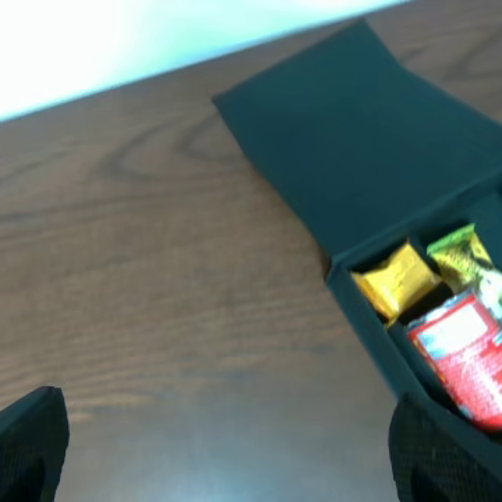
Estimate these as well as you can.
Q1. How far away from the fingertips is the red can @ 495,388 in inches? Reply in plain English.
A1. roughly 13.2 inches

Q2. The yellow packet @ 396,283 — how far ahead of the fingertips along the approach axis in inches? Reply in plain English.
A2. About 11.3 inches, forward only.

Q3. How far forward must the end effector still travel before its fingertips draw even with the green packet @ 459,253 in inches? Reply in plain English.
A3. Around 11.7 inches forward.

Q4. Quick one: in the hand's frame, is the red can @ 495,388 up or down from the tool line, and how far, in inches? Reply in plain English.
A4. Shift 6.9 inches down.

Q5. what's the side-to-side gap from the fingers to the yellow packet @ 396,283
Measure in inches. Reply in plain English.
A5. Just about 6.2 inches right.

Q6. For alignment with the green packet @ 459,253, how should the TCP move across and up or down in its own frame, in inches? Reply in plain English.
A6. It's 8.4 inches right and 4.3 inches down.

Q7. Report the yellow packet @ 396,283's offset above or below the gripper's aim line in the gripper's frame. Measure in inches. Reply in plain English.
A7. Move 5.3 inches down.

